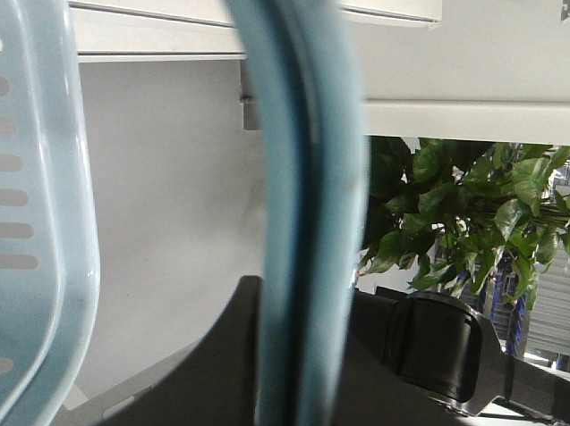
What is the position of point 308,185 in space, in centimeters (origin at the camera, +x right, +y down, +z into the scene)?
(0.4, -0.4, 7.2)

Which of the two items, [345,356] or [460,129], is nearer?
[345,356]

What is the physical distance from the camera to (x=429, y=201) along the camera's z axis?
135.2 cm

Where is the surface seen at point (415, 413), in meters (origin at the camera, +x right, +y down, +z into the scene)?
(0.019, 0.029, 0.067)

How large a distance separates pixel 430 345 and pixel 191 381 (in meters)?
0.329

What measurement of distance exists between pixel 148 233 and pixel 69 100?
1.008 meters

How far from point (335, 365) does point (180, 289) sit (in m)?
1.299

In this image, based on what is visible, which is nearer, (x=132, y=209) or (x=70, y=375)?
(x=70, y=375)

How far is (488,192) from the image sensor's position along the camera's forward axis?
1378 millimetres

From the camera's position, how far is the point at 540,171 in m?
1.266

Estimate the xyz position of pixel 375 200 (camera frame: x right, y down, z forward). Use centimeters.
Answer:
(30.3, -4.1, 149.5)

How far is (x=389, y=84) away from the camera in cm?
117.1

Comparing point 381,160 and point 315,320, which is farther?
point 381,160

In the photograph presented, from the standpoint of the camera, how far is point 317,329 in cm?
7.2

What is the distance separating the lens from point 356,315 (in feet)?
1.312

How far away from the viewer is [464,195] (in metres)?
1.426

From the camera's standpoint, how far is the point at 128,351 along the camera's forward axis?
3.866ft

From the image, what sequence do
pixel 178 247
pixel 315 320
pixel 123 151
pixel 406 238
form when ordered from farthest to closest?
pixel 406 238
pixel 178 247
pixel 123 151
pixel 315 320

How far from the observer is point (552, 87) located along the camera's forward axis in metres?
1.033

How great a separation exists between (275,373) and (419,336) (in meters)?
0.320

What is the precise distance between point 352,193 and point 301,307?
0.021 m

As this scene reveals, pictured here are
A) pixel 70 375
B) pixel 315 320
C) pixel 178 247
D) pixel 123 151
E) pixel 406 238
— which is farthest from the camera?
pixel 406 238

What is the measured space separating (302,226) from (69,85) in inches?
6.14
